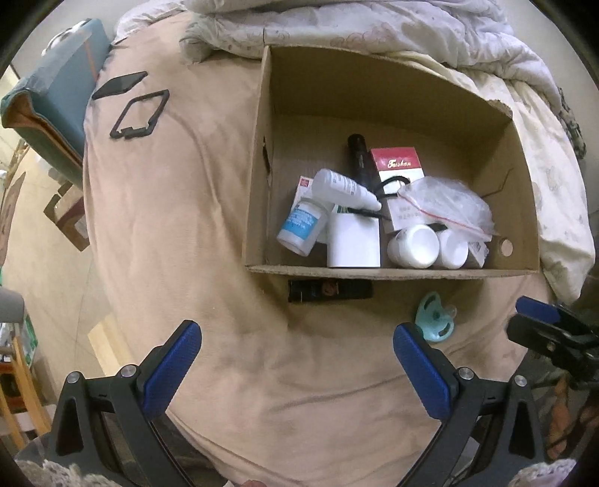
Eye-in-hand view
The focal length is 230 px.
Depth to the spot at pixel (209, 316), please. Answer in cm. About 21.6 cm.
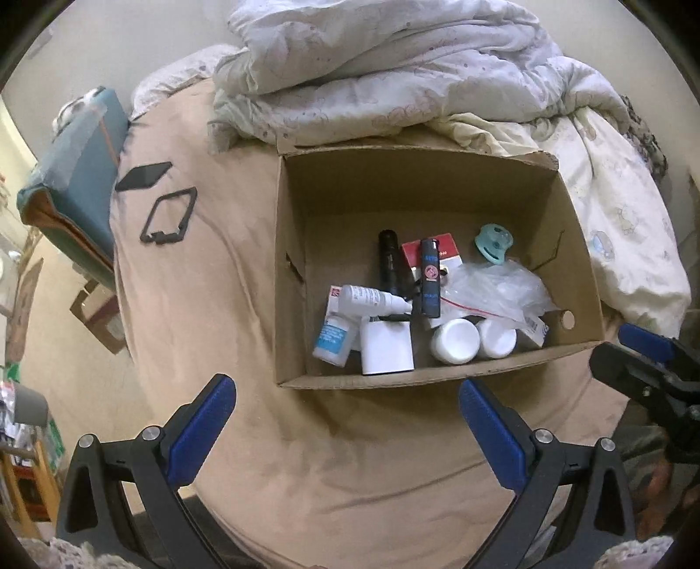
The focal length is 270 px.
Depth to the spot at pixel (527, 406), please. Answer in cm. About 21.8 cm.
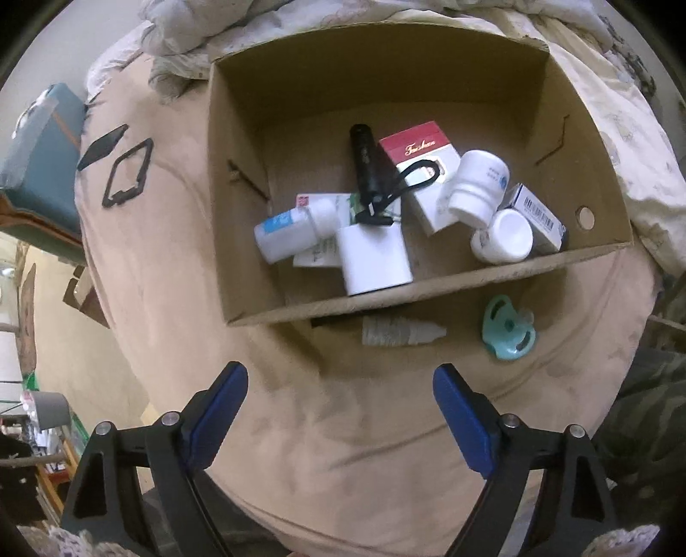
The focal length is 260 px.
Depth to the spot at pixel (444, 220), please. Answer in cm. About 18.4 cm.
